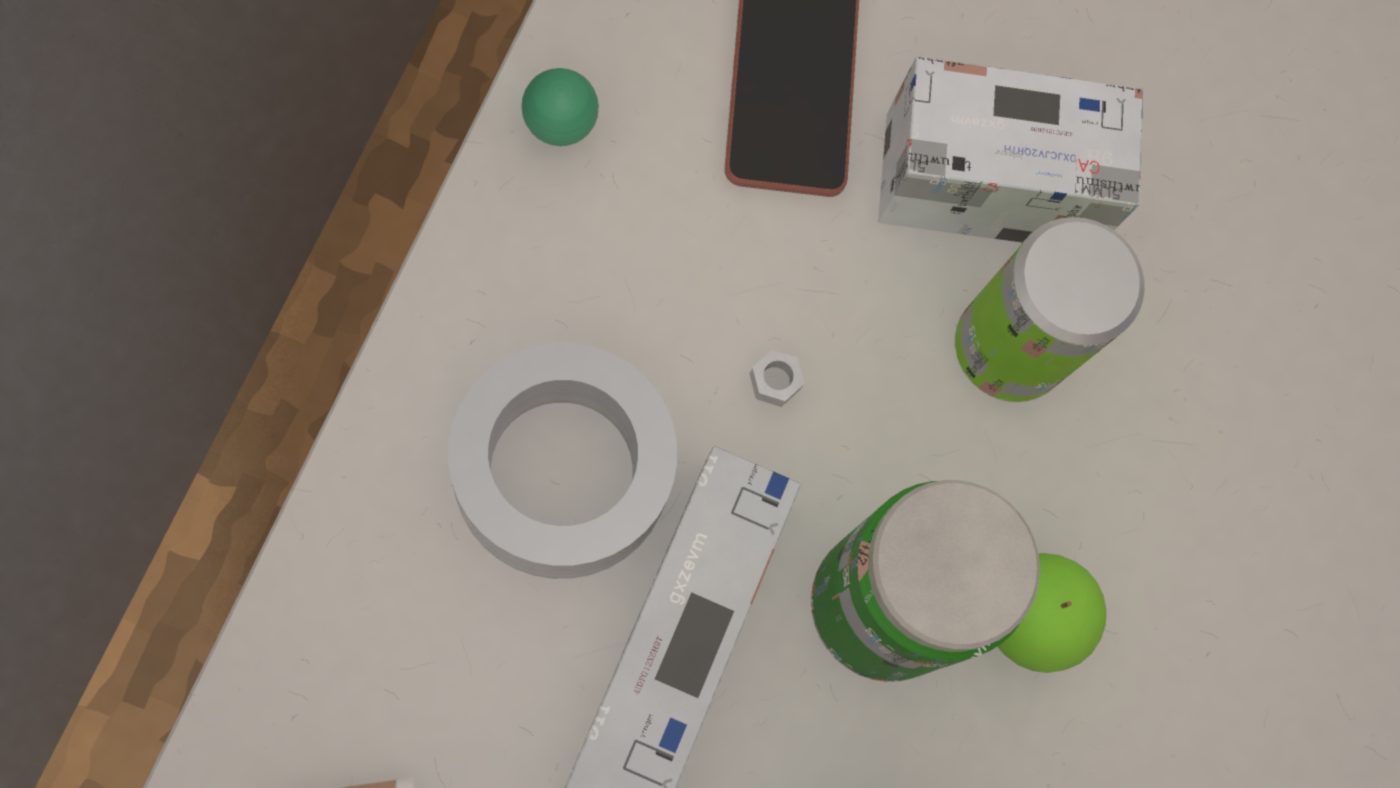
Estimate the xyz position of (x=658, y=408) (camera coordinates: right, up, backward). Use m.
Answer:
(-0.021, -0.007, -0.812)

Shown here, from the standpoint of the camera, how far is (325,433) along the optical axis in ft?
2.756

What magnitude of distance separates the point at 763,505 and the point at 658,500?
0.178ft

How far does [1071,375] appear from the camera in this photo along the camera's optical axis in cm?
89.1

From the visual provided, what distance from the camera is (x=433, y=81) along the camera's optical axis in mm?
1746

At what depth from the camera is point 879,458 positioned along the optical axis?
867 millimetres

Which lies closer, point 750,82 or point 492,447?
point 492,447

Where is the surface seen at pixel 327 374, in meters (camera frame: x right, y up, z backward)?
(-0.389, 0.020, -1.651)

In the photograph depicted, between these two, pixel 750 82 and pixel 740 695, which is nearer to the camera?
pixel 740 695

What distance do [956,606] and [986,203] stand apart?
10.18 inches

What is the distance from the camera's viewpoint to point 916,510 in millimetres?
705

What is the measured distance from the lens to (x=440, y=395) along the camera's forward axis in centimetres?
85.1

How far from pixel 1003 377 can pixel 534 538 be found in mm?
264

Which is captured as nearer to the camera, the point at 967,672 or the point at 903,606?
the point at 903,606

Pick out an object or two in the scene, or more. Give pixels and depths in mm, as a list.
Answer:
- can (1049, 309): 768 mm
- ball (560, 107): 856 mm

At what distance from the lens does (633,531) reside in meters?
0.795

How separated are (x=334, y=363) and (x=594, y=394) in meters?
0.891

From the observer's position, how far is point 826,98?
910 millimetres
